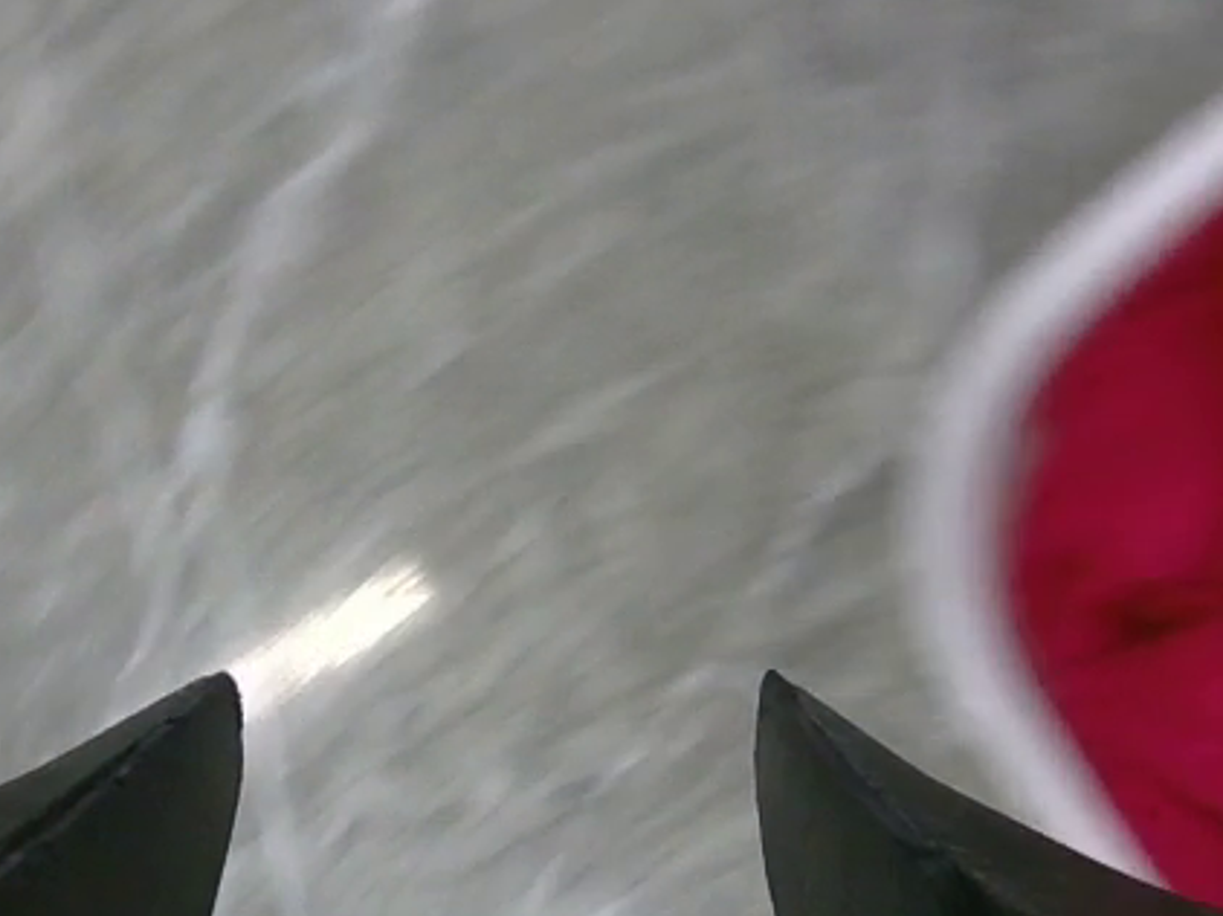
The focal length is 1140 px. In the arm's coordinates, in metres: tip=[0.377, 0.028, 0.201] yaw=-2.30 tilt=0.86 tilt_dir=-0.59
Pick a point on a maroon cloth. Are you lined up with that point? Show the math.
Maroon cloth: at (1137, 592)
Spot straight below the gripper: (624, 615)
Offset right in the picture ≈ 0.132 m
Offset up in the picture ≈ 0.009 m
Picture right, in the arm's axes = (cos(yaw), sin(yaw)) = (cos(-2.30), sin(-2.30)) = (-0.666, -0.746)
Picture up, in the arm's axes = (-sin(yaw), cos(yaw)) = (0.746, -0.666)
Move = offset right · picture right + offset up · picture up = 0.132 · (-0.666, -0.746) + 0.009 · (0.746, -0.666) = (-0.081, -0.104) m
Target = tip + move = (0.377, 0.028) + (-0.081, -0.104) = (0.296, -0.076) m
Length of the move = √((-0.081)² + (-0.104)²) = 0.132 m
Lined up (within 0.02 m)? 0.132 ≥ 0.02, so no
